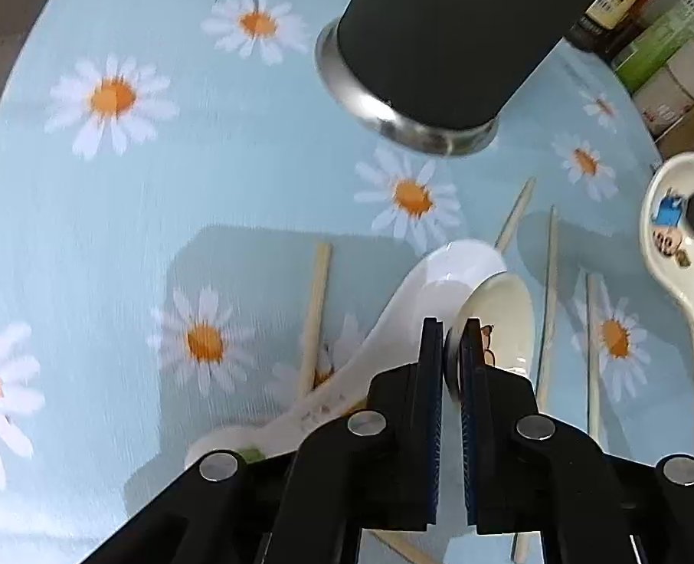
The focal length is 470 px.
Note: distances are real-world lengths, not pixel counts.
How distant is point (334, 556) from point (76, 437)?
0.366ft

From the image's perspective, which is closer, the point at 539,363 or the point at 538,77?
the point at 539,363

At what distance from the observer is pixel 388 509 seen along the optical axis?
0.073 m

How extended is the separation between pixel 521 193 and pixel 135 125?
0.203 metres

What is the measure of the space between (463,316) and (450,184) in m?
0.120

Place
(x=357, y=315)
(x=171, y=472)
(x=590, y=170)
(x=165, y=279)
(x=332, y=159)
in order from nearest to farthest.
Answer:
(x=171, y=472), (x=165, y=279), (x=357, y=315), (x=332, y=159), (x=590, y=170)

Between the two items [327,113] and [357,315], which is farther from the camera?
[327,113]

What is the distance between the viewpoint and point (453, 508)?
0.159 m

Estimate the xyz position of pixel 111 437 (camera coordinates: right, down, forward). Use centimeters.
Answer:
(-7.7, 5.1, 13.3)

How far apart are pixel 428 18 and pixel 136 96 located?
13.6cm

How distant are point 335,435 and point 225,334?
89 mm

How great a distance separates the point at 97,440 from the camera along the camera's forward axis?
0.131 metres

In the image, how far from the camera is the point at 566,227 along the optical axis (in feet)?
0.823

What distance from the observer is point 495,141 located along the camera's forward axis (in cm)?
26.3

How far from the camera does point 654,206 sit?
0.131 metres

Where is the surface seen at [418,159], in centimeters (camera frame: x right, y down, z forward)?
(3.6, -6.2, 23.2)

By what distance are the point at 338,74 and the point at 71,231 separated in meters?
0.152

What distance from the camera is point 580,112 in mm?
320

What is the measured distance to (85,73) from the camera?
18.2 cm

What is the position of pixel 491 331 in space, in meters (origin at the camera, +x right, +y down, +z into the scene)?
(0.042, 0.015, 0.136)

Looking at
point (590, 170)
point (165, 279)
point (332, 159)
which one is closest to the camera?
point (165, 279)

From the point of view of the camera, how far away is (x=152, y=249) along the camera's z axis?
0.541ft

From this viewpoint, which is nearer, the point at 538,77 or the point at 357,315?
the point at 357,315
